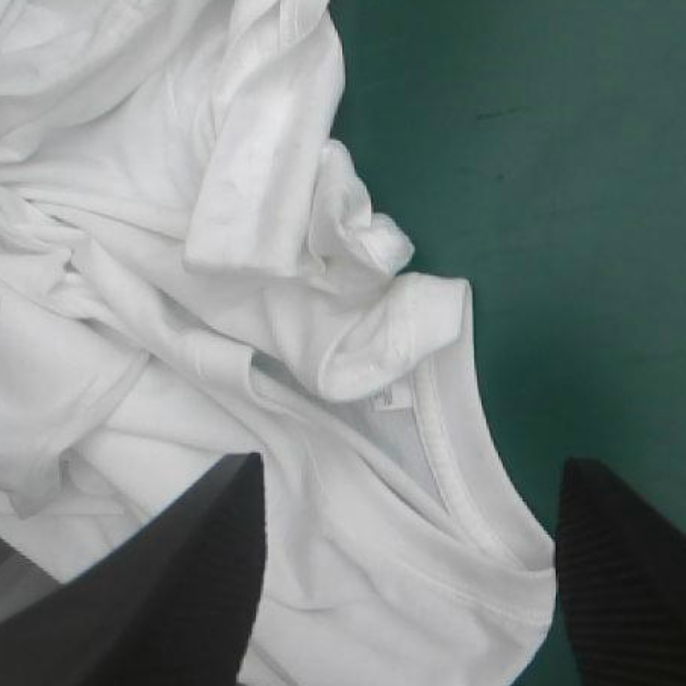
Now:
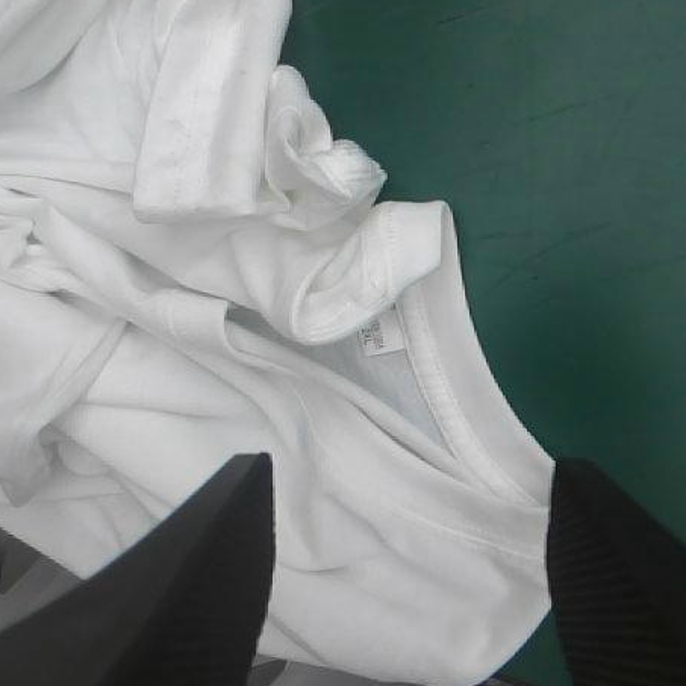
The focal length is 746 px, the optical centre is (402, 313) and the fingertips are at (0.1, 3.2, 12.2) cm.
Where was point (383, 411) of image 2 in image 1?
[386, 464]
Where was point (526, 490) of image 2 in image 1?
[514, 553]
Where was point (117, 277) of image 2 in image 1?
[151, 315]
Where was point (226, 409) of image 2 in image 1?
[237, 447]
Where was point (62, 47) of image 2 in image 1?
[121, 92]
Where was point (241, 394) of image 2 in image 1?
[253, 434]
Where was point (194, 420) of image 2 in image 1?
[205, 454]
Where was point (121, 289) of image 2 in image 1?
[154, 326]
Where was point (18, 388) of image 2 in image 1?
[43, 408]
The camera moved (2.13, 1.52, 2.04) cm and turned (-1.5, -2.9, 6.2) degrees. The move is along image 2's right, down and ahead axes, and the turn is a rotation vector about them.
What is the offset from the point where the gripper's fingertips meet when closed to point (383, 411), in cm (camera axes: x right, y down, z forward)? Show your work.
Match in image 1: (386, 464)
Lens distortion: small
With the camera's turn undone = (386, 464) rotated by (1.5, 2.9, -6.2) degrees = (439, 443)
Disparity in x = 439 - 383 = 56 px
Pixels from centre = 439 - 402 = 37 px
Depth = (focal length * move right - pixels from centre * move ahead) / disparity = (746 * 2.13 - 37 * 2.04) / 56 = (1588.98 - 75.48) / 56 = 1513.5 / 56 = 27.0 cm
Right of the camera = (x - centre x) * depth / focal length = (383 - 402) * 27.0 / 746 = -0.7 cm
Down from the camera = (y - centre y) * depth / focal length = (411 - 313) * 27.0 / 746 = 3.5 cm
Offset = (right, down, depth) - fingertips = (-0.7, 3.5, 27.0) - (0.1, 3.2, 12.2) = (-0.8, 0.3, 14.8) cm
Would closing now pinch that exact spot? no
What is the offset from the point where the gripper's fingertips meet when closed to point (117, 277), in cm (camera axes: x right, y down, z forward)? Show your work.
Match in image 1: (151, 315)
Lens distortion: small
With the camera's turn undone = (151, 315) rotated by (1.5, 2.9, -6.2) degrees = (193, 320)
Disparity in x = 193 - 117 = 76 px
Pixels from centre = 193 - 402 = -209 px
Depth = (focal length * move right - pixels from centre * move ahead) / disparity = (746 * 2.13 - (-209) * 2.04) / 76 = (1588.98 - (-426.36)) / 76 = 2015.34 / 76 = 26.5 cm
Right of the camera = (x - centre x) * depth / focal length = (117 - 402) * 26.5 / 746 = -10.1 cm
Down from the camera = (y - centre y) * depth / focal length = (277 - 313) * 26.5 / 746 = -1.3 cm
Offset = (right, down, depth) - fingertips = (-10.1, -1.3, 26.5) - (0.1, 3.2, 12.2) = (-10.2, -4.5, 14.3) cm
Would closing now pinch that exact spot? no
